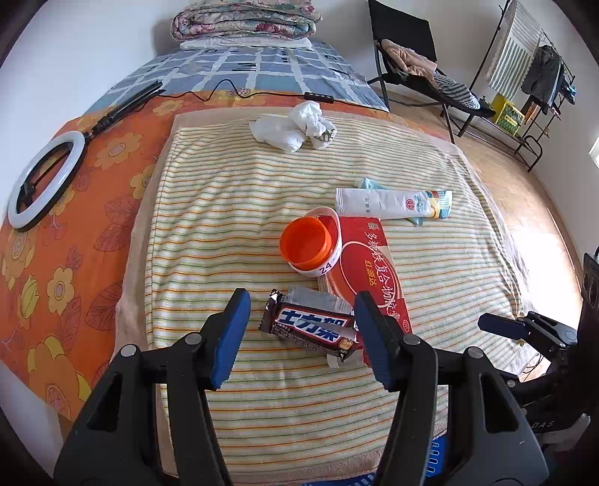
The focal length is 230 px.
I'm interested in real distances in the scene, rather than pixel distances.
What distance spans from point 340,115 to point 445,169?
0.232 metres

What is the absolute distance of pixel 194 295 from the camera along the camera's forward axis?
188mm

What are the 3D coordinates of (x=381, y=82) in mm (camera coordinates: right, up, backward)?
(444, 849, -1006)

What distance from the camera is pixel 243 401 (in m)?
0.150

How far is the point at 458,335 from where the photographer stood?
0.209 m

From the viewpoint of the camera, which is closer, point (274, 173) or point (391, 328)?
point (391, 328)

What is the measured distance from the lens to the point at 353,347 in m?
0.167

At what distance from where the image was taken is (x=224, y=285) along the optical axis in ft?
0.652

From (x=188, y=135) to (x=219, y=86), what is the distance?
0.313 meters

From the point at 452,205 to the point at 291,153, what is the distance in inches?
10.75

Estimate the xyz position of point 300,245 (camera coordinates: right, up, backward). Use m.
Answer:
(0.000, -0.008, -0.202)

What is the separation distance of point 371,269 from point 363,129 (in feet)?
0.922

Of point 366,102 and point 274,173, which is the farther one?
point 366,102

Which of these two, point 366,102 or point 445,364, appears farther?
point 366,102

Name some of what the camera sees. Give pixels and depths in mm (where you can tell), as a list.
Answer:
- brown candy bar wrapper (312, 328): 170 mm
- clothes rack (529, 142)
- white tube package (392, 203): 263 mm
- striped towel (232, 232): 227 mm
- orange lid (309, 247): 197 mm
- ring light (42, 179)

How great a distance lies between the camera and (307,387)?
0.543ft

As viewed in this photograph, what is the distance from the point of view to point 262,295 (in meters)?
0.202

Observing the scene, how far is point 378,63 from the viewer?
1.002 meters
